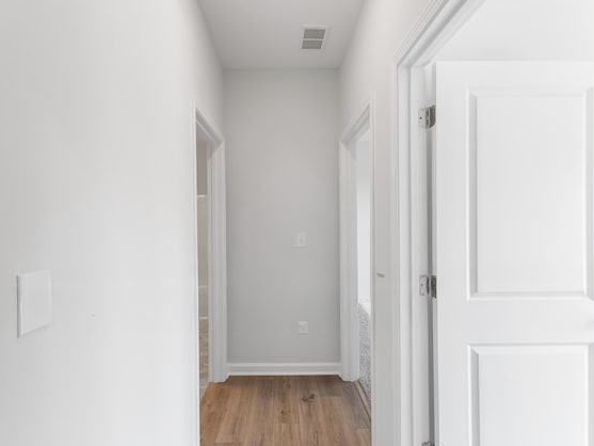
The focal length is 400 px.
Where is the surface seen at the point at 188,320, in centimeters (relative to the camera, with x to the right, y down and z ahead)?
(-55, 49, 197)

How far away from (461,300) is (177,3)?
1795 millimetres

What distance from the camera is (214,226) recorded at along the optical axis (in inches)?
125

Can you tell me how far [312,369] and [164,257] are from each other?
220cm

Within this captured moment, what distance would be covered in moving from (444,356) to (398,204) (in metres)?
0.62

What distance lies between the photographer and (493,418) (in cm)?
152

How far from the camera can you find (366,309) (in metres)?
4.96

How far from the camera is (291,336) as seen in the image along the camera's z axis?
3.40m

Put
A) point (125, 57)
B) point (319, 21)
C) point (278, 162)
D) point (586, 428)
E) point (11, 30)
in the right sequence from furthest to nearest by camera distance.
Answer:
1. point (278, 162)
2. point (319, 21)
3. point (586, 428)
4. point (125, 57)
5. point (11, 30)

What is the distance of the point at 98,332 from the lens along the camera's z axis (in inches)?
40.8

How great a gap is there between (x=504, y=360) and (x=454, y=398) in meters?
0.24

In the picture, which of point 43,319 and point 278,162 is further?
point 278,162

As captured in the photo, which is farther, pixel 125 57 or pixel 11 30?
pixel 125 57

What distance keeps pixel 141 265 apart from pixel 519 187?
1426 millimetres

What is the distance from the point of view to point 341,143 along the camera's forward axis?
3.24m

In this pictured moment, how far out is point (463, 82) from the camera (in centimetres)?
154

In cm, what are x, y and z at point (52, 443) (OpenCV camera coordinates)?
(-52, 47, 82)

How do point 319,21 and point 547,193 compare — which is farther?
point 319,21

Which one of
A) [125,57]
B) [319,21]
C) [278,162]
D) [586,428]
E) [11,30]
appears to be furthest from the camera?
[278,162]

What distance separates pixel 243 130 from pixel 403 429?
2519mm

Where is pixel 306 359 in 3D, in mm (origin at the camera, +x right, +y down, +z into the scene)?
(80, 1167, 3403)

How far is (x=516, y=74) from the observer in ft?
5.05

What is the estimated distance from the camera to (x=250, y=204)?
11.0ft
